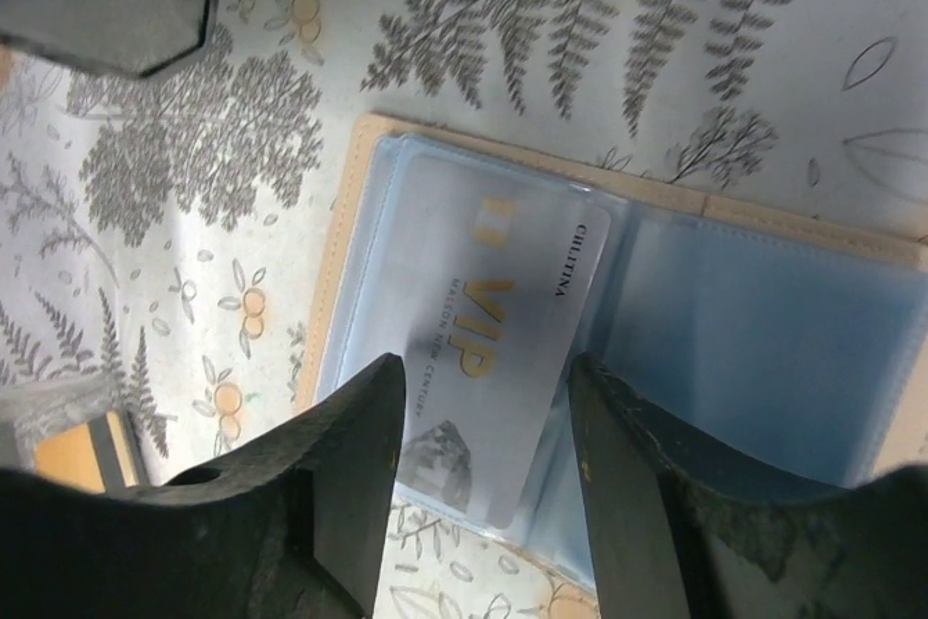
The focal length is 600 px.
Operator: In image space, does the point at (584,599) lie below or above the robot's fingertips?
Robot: The point at (584,599) appears below the robot's fingertips in the picture.
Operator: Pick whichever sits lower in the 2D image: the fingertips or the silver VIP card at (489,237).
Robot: The fingertips are lower in the 2D image.
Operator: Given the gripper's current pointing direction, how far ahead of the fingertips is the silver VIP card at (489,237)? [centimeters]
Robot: The forward offset of the silver VIP card at (489,237) from the gripper's fingertips along the gripper's axis is 3.1 cm.
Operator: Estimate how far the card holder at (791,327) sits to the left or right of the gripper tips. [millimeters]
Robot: The lateral move that lines the hand up with the card holder at (791,327) is 67 mm right.
